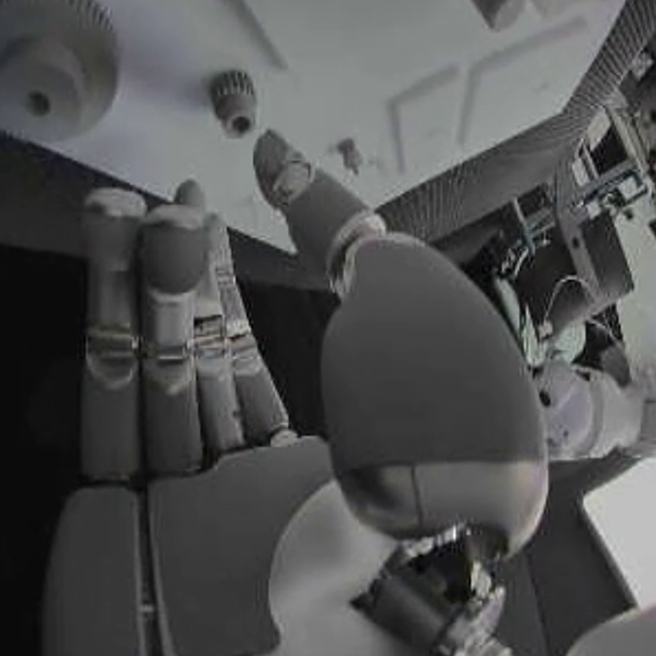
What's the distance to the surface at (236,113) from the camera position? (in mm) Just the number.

110

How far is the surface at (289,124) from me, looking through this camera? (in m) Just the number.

0.16

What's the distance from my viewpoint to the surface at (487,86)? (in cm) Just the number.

18

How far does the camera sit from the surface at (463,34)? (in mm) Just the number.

123

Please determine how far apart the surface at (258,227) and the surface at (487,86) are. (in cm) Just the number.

23

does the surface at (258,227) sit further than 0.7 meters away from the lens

no

